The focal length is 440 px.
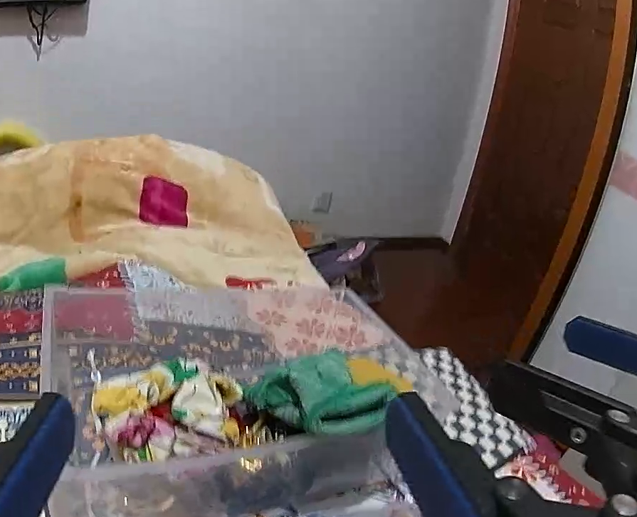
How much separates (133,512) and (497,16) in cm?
249.4

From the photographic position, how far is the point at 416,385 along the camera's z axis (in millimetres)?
307

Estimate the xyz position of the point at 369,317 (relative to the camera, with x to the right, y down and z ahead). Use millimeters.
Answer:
(44, 49, 365)

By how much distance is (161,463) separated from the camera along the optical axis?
171 mm

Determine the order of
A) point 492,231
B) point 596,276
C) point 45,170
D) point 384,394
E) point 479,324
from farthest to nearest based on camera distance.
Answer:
point 492,231, point 479,324, point 596,276, point 45,170, point 384,394

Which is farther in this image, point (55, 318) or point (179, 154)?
point (179, 154)

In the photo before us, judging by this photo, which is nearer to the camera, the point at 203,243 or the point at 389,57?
the point at 203,243

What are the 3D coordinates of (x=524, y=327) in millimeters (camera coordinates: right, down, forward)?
(683, 212, 1313)

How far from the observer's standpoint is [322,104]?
1.708m

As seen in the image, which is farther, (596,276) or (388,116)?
(388,116)

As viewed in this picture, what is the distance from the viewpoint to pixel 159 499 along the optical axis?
18.3 cm

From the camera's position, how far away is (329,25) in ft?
5.099

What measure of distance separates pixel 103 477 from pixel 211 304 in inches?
7.40

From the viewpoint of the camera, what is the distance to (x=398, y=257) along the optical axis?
2.290 m

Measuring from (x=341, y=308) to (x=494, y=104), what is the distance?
6.913 feet

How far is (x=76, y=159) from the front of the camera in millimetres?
630

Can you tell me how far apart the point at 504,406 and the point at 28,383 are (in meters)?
0.314

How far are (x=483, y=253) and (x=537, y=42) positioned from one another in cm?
112.7

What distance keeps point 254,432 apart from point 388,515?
122 millimetres

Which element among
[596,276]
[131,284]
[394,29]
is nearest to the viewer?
[131,284]

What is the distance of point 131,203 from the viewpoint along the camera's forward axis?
651mm

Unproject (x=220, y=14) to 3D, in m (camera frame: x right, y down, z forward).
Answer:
(-0.303, -0.858, 1.332)

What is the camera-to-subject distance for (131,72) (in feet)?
4.178
